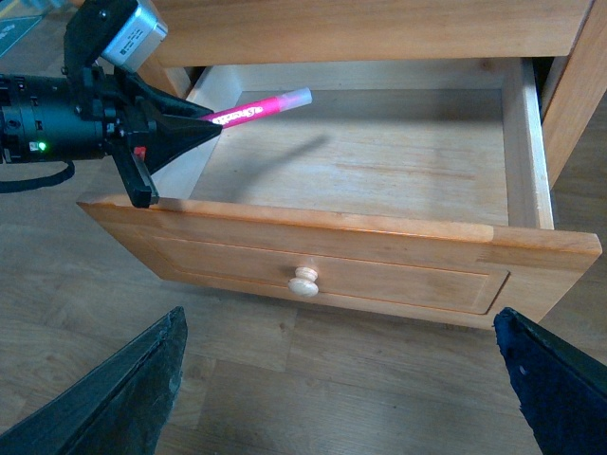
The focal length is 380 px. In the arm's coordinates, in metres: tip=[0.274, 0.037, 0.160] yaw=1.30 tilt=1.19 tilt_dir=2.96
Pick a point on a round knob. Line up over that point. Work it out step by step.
Round knob: at (303, 281)
Going straight down, the gripper lands: below the picture
Error right in the picture ≈ -0.041 m
Error up in the picture ≈ 0.108 m
Picture right, in the arm's axes = (cos(yaw), sin(yaw)) = (cos(1.30), sin(1.30)) = (0.267, 0.964)
Picture up, in the arm's axes = (-sin(yaw), cos(yaw)) = (-0.964, 0.267)
Move = error right × picture right + error up × picture up = -0.041 × (0.267, 0.964) + 0.108 × (-0.964, 0.267) = (-0.115, -0.011) m
New position = tip + move = (0.274, 0.037) + (-0.115, -0.011) = (0.159, 0.026) m
Length of the move = √((-0.115)² + (-0.011)²) = 0.116 m
Lined up before the move (within 0.02 m)? 0.116 ≥ 0.02, so no
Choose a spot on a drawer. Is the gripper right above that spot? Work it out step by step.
Drawer: at (379, 161)
Going straight down, the gripper lands: below the picture
Error right in the picture ≈ 0.035 m
Error up in the picture ≈ 0.268 m
Picture right, in the arm's axes = (cos(yaw), sin(yaw)) = (cos(1.30), sin(1.30)) = (0.267, 0.964)
Picture up, in the arm's axes = (-sin(yaw), cos(yaw)) = (-0.964, 0.267)
Move = error right × picture right + error up × picture up = 0.035 × (0.267, 0.964) + 0.268 × (-0.964, 0.267) = (-0.249, 0.105) m
New position = tip + move = (0.274, 0.037) + (-0.249, 0.105) = (0.025, 0.142) m
Length of the move = √((-0.249)² + 0.105²) = 0.270 m
Lined up (within 0.02 m)? 0.270 ≥ 0.02, so no
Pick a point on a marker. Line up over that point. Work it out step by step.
Marker: at (261, 108)
Going straight down, the gripper lands: below the picture
Error right in the picture ≈ -0.066 m
Error up in the picture ≈ 0.243 m
Picture right, in the arm's axes = (cos(yaw), sin(yaw)) = (cos(1.30), sin(1.30)) = (0.267, 0.964)
Picture up, in the arm's axes = (-sin(yaw), cos(yaw)) = (-0.964, 0.267)
Move = error right × picture right + error up × picture up = -0.066 × (0.267, 0.964) + 0.243 × (-0.964, 0.267) = (-0.252, 0.001) m
New position = tip + move = (0.274, 0.037) + (-0.252, 0.001) = (0.022, 0.038) m
Length of the move = √((-0.252)² + 0.001²) = 0.252 m
Lined up before the move (within 0.02 m)? 0.252 ≥ 0.02, so no
